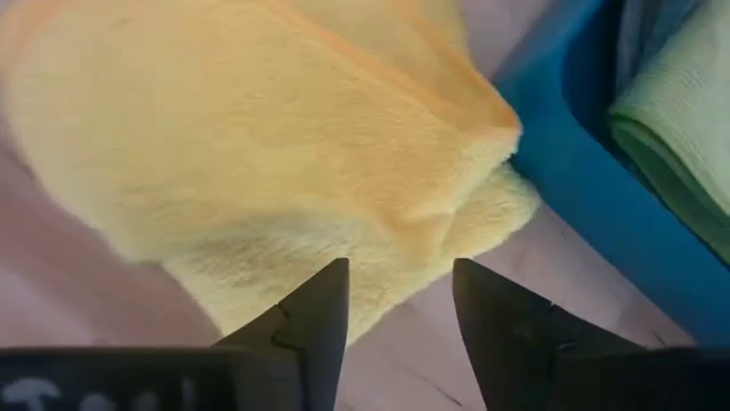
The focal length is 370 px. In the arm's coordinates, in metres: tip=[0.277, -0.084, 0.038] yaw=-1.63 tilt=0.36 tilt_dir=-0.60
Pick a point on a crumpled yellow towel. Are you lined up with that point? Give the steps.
Crumpled yellow towel: at (264, 150)
Spot straight below the gripper: (374, 248)
Error right in the image ≈ -0.043 m
Error up in the image ≈ 0.038 m
Image right, in the arm's axes = (cos(yaw), sin(yaw)) = (cos(-1.63), sin(-1.63)) = (-0.059, -0.998)
Image up, in the arm's axes = (-sin(yaw), cos(yaw)) = (0.998, -0.059)
Move = error right × image right + error up × image up = -0.043 × (-0.059, -0.998) + 0.038 × (0.998, -0.059) = (0.040, 0.041) m
Target = tip + move = (0.277, -0.084) + (0.040, 0.041) = (0.317, -0.043) m
Distance to move = √(0.040² + 0.041²) = 0.057 m
Lined up (within 0.02 m)? 0.057 ≥ 0.02, so no
